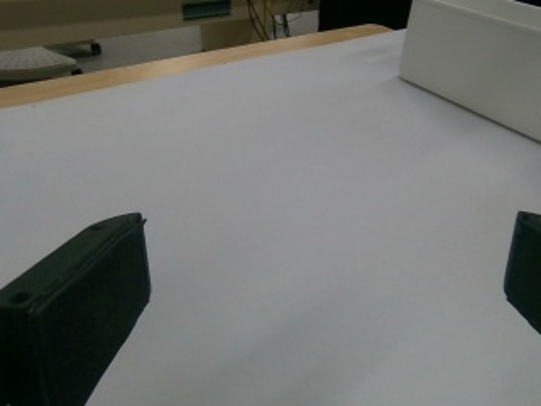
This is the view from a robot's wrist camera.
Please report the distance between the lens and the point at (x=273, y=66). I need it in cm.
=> 45.0 cm
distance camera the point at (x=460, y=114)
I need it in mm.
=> 381 mm
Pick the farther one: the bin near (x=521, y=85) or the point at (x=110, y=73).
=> the point at (x=110, y=73)
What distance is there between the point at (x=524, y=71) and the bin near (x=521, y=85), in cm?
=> 1.2 cm
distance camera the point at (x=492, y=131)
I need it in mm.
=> 357 mm
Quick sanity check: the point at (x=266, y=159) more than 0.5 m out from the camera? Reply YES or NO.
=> NO
